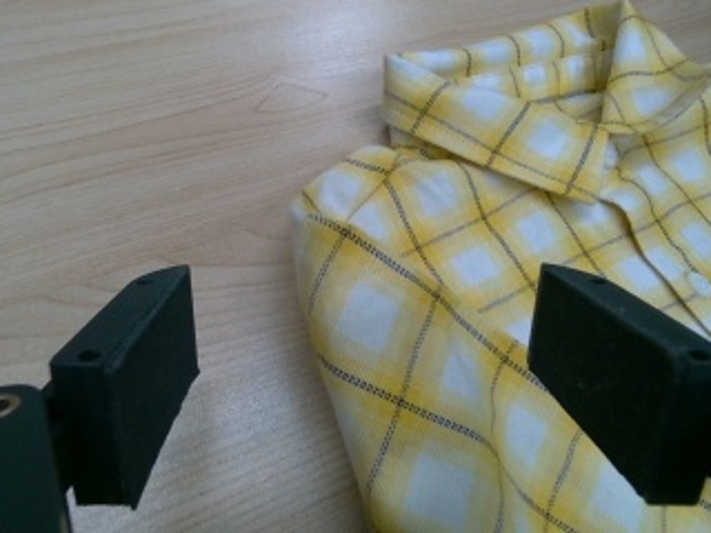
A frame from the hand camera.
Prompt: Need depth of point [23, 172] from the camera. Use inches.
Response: Depth: 6.0 inches.

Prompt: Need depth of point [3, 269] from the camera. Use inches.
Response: Depth: 5.3 inches.

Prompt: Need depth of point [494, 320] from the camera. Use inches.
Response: Depth: 6.5 inches.

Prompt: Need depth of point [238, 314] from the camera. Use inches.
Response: Depth: 5.8 inches.

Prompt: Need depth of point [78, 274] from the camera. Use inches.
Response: Depth: 5.5 inches.

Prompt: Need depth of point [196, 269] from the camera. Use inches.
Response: Depth: 5.9 inches.

